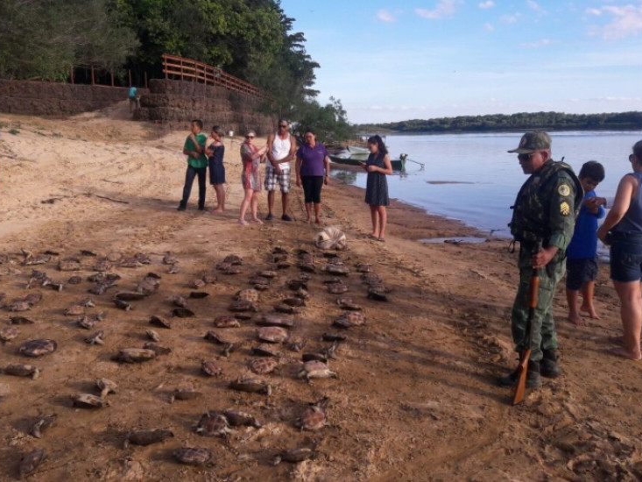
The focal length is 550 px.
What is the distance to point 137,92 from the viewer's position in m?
28.0

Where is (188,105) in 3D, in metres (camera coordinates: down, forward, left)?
(-6.09, 24.66, 5.96)

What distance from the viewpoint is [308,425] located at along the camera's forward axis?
357cm

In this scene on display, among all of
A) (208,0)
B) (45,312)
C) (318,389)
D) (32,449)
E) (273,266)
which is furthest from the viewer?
(208,0)

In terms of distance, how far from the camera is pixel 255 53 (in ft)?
117

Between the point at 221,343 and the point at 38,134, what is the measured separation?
1425cm

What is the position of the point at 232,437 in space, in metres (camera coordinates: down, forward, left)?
(1.23, 3.43, 0.55)

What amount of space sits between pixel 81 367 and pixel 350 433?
2.19m

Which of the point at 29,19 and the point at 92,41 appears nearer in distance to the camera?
the point at 29,19

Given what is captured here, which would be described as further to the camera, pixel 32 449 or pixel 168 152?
pixel 168 152

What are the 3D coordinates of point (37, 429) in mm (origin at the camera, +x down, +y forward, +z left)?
(1157, 3328, 1739)

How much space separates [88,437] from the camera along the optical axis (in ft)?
11.0

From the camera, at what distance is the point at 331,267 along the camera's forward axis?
285 inches

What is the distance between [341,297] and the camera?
6.24 m

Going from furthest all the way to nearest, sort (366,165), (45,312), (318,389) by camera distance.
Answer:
(366,165) → (45,312) → (318,389)

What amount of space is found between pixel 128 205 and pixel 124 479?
898cm

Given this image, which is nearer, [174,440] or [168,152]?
[174,440]

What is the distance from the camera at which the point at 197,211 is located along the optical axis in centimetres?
1091

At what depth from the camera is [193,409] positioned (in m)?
3.74

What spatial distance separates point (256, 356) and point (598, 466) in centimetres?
257

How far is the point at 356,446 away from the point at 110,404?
169 cm

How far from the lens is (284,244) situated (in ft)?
28.3

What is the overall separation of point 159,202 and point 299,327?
7.34m
